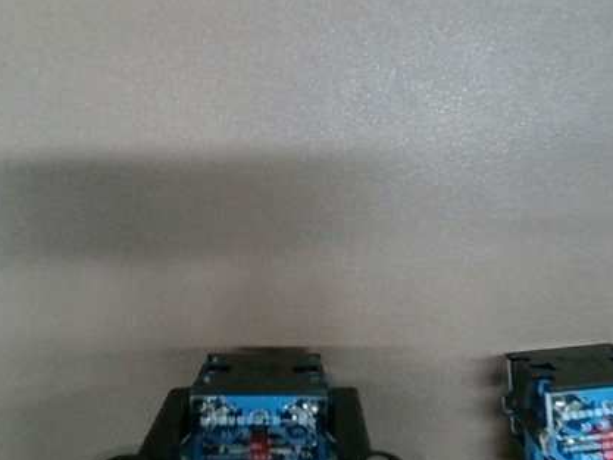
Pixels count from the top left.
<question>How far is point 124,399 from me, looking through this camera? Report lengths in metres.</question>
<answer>0.16 m</answer>
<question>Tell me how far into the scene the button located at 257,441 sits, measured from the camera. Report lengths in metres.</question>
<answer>0.13 m</answer>
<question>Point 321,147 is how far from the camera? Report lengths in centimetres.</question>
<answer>15 cm</answer>
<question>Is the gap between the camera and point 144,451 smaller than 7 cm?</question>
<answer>no</answer>
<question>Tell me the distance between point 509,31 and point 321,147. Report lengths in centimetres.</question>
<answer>6 cm</answer>
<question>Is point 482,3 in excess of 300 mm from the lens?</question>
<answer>no</answer>
